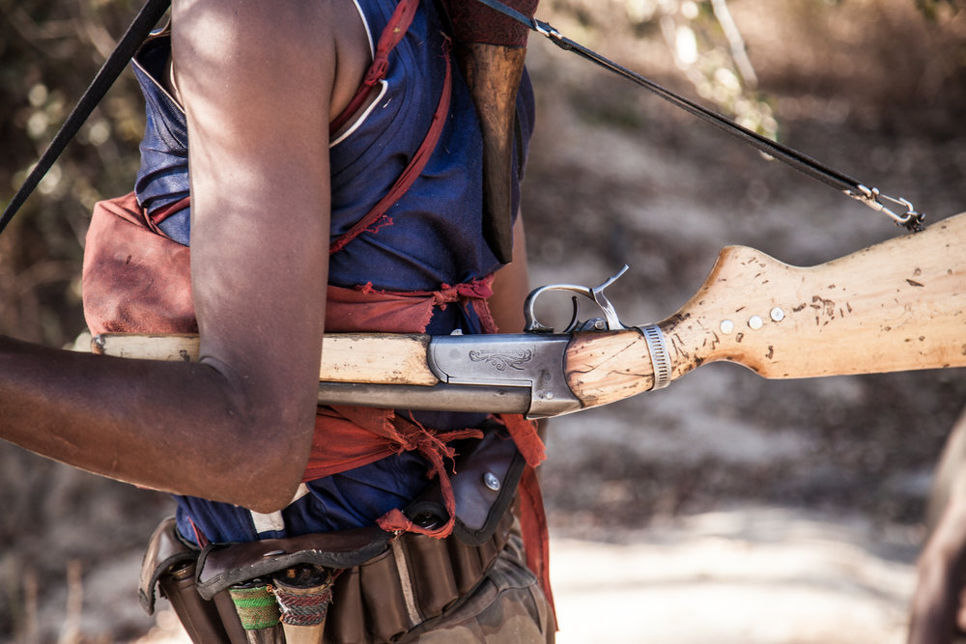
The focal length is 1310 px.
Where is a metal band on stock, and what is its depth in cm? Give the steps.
Location: (657, 354)
Opposite edges: (650, 324), (664, 387)
Size in pixels = √((664 − 650)² + (387 − 324)²) = 65 px
Physical size ≈ 4.5 cm
Distance = focal length × physical size ÷ size in pixels = 1310 × 4.5 ÷ 65 = 90.7 cm
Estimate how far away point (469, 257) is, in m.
0.94
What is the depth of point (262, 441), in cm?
74.6
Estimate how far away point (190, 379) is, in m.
0.73
